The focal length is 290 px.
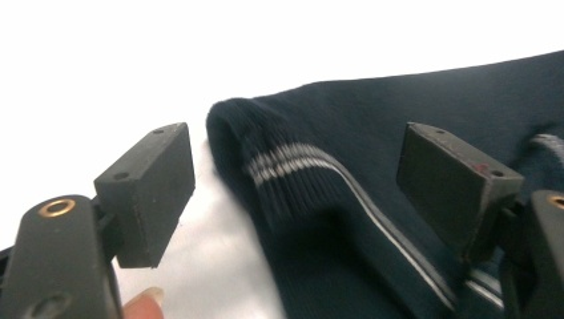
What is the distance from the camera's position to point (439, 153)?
0.278ft

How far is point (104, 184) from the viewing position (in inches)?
2.58

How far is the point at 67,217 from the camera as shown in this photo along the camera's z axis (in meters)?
0.062
